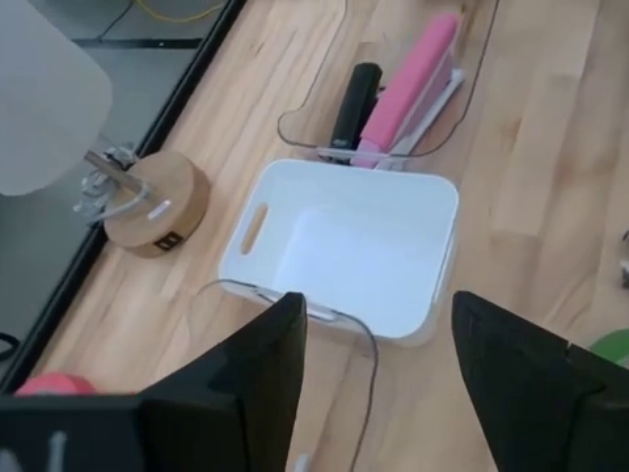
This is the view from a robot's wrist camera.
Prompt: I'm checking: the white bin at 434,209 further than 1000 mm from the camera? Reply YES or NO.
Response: NO

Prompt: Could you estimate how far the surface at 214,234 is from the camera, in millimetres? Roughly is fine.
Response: 528 mm

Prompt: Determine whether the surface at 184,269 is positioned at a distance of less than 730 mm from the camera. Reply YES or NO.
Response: YES

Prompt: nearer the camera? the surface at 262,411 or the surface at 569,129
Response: the surface at 262,411

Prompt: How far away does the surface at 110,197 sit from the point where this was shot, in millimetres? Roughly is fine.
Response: 573 mm

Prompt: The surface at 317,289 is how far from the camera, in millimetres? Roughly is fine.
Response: 431 mm

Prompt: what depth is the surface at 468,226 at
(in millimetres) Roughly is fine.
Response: 404 mm

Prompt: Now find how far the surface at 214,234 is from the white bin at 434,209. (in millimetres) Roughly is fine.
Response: 275 mm

